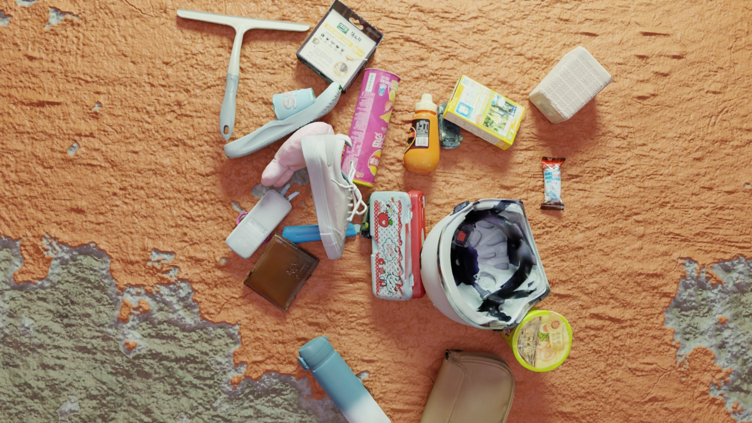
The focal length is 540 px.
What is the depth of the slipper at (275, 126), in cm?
97.6
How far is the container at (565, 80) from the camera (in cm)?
101.3
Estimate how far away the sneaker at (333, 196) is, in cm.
94.5
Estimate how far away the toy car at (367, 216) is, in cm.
102.0
